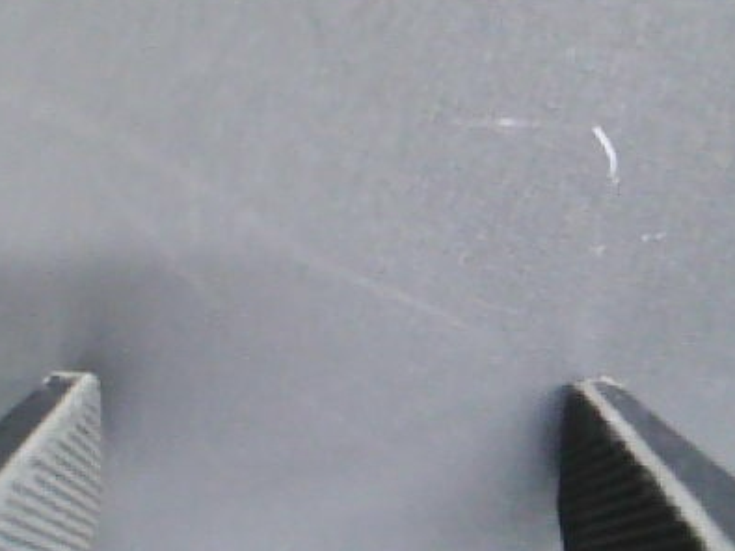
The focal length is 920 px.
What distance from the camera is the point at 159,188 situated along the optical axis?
4.44 inches

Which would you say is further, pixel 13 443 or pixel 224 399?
pixel 224 399

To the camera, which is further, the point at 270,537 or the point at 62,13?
the point at 270,537

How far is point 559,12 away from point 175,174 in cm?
4.9

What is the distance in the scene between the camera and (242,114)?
0.11 m

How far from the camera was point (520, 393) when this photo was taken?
0.12m

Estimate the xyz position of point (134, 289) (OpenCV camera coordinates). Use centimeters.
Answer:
(-3.0, 0.2, 11.8)

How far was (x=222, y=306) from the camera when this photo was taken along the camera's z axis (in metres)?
0.12

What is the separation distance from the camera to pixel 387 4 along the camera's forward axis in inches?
4.14

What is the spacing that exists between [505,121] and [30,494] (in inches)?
2.62

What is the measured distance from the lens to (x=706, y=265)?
119 millimetres

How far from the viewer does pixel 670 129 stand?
0.11 meters

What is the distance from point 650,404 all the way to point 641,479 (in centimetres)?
3.0

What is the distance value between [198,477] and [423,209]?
0.160 ft

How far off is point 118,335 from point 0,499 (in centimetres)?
3.6

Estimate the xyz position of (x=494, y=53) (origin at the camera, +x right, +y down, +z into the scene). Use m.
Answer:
(0.015, -0.026, 0.107)

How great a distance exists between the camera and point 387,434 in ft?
0.41

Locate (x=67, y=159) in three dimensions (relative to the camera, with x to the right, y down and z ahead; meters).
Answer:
(-0.036, -0.014, 0.111)

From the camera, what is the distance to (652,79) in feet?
0.36

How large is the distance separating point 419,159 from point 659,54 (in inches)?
1.19
